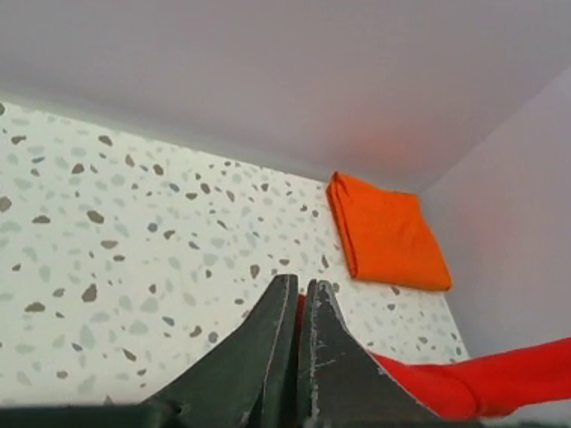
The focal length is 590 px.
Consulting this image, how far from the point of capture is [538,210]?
0.954 metres

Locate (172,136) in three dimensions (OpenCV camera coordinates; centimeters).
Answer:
(-16.2, -11.3, 86.3)

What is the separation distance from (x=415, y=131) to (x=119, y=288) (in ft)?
1.860

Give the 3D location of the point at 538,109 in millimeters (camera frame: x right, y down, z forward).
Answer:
(442, -183, 986)

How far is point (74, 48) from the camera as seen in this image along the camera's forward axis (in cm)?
72.6

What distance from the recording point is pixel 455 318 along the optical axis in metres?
1.017

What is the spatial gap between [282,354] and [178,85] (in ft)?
2.459

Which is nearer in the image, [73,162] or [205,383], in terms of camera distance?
[205,383]

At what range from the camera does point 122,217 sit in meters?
0.733

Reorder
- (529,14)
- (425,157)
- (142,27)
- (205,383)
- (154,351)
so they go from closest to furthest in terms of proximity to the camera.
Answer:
(205,383), (154,351), (142,27), (529,14), (425,157)

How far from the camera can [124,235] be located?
72.0 cm

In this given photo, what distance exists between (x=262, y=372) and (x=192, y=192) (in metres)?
0.747

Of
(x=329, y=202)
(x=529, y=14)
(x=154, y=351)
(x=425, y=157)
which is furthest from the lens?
(x=425, y=157)

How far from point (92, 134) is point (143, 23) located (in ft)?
0.537

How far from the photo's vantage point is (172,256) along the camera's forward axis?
2.431 feet

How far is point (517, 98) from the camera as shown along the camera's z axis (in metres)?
0.984

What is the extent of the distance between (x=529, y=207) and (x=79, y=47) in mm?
734

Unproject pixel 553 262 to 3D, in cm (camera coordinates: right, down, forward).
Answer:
(43.3, 7.9, 91.6)

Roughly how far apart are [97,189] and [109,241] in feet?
0.247

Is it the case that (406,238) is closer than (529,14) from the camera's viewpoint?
No

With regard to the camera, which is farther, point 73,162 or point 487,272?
point 487,272

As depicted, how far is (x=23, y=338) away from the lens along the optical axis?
0.585m

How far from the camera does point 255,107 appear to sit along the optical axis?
2.853 ft
